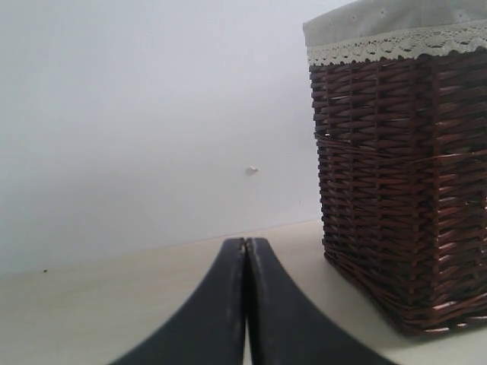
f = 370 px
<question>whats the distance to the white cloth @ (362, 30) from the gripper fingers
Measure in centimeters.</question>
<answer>The white cloth @ (362, 30) lies roughly 36.9 centimeters from the fingertips.</answer>
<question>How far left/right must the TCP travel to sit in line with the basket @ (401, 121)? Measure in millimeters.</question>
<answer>Laterally, the basket @ (401, 121) lies away from the gripper tips by 154 millimeters right.</answer>
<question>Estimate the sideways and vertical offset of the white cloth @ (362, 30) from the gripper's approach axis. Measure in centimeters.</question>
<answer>To center the white cloth @ (362, 30) on the tool axis, the gripper moves 13.0 centimeters right and 6.5 centimeters up.</answer>
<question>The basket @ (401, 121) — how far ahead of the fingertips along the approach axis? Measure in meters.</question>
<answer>Depth-wise, along the approach, the basket @ (401, 121) lies in front of the fingers by 0.260 meters.</answer>
